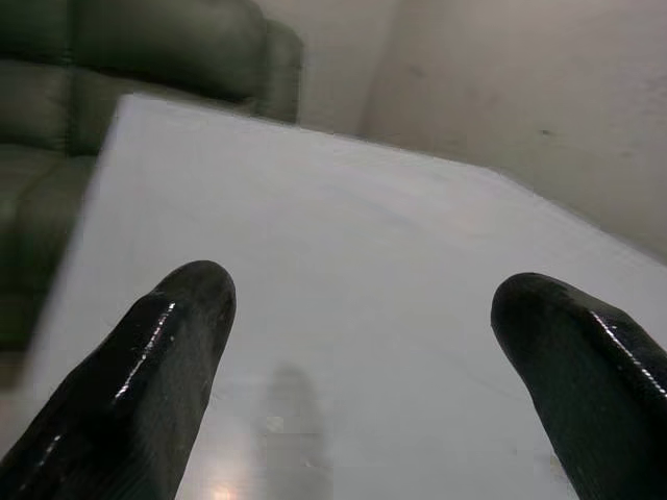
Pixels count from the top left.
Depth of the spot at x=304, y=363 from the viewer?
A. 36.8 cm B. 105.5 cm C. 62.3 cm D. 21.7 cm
D.
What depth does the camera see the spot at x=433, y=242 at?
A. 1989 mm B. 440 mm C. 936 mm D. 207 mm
B.
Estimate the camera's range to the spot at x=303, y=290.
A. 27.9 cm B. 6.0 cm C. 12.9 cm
A.
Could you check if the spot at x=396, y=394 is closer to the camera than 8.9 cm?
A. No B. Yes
A.
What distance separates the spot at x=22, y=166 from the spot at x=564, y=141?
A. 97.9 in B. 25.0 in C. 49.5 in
C.
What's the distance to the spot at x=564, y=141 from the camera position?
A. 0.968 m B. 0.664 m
A.
